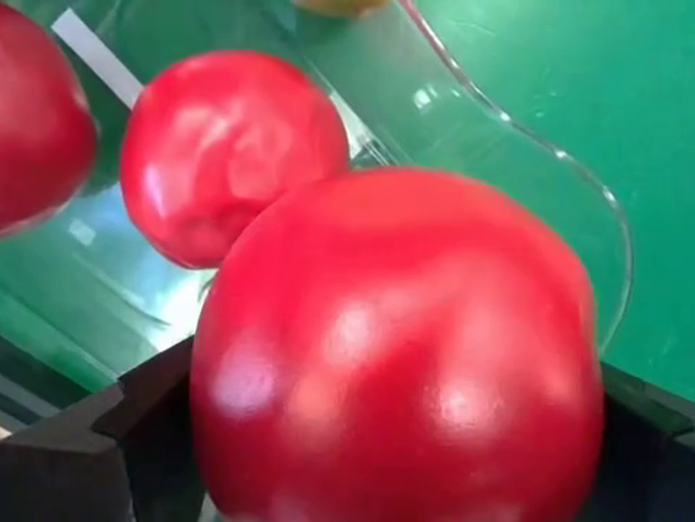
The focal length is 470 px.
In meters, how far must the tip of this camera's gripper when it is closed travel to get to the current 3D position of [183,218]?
0.06

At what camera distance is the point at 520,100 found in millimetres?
196

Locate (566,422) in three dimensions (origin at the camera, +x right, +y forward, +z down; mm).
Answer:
(29, 62, 21)

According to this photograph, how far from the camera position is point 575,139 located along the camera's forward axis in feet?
0.67

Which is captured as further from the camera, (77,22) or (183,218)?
(77,22)

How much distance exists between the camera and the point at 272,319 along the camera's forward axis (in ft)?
0.20

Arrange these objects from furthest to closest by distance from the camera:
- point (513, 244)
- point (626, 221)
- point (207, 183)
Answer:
point (626, 221) → point (207, 183) → point (513, 244)

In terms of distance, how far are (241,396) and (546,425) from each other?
39 millimetres

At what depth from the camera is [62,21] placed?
158 millimetres

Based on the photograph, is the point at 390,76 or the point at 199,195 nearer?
the point at 199,195

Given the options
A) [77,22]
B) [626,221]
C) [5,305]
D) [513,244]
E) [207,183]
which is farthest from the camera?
[626,221]

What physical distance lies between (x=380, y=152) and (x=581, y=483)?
0.15 meters

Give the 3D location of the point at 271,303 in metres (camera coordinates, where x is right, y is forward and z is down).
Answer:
(-0.010, 0.062, 0.006)

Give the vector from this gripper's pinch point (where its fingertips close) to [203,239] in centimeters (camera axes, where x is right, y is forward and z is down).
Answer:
(-4.3, 1.1, -2.6)

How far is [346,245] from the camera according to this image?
63mm

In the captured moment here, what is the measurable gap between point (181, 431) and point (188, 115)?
7.6 cm

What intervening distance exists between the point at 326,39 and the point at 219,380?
0.15m

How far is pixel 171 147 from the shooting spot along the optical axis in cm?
11.4

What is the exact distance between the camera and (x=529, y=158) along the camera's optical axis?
0.20m

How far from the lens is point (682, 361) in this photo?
0.25 metres

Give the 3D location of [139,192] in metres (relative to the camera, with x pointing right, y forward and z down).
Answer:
(-0.053, 0.118, -0.018)

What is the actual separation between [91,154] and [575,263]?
133mm

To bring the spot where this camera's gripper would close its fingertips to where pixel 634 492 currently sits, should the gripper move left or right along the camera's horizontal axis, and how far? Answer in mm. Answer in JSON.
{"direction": "right", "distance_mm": 35}

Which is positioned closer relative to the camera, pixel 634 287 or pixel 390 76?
pixel 390 76

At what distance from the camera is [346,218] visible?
6.6cm

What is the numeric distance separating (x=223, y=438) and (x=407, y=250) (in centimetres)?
3.6

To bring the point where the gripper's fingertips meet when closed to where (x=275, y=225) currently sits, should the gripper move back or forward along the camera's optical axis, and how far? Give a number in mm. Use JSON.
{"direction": "back", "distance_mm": 40}
